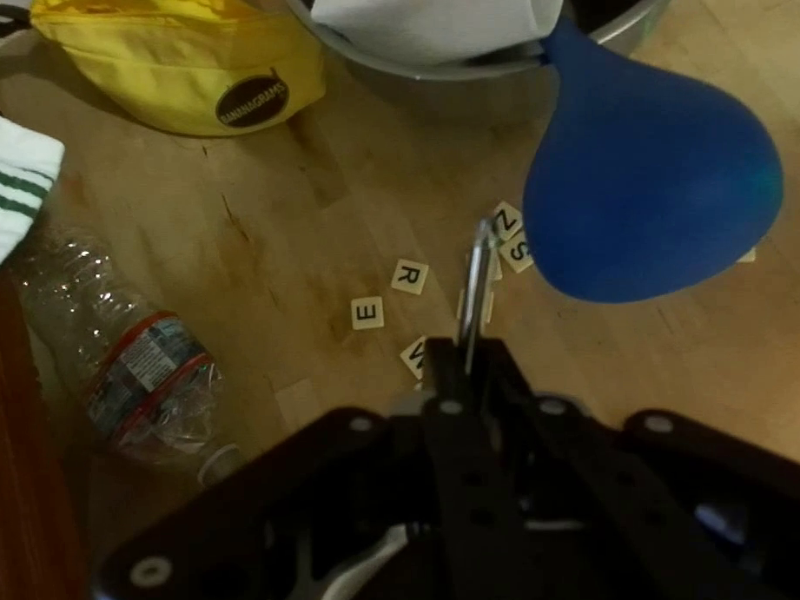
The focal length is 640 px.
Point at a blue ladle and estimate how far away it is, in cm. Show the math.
Location: (651, 194)
Endpoints: (580, 298), (683, 77)
Apparent size = sqrt((683 - 580)**2 + (298 - 77)**2) = 244 px
Real size ~ 7.9 cm
Distance = focal length * real size / apparent size = 640 * 7.9 / 244 = 20.7 cm
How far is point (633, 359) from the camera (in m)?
0.336
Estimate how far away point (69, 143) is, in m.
0.466
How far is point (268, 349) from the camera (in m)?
0.390
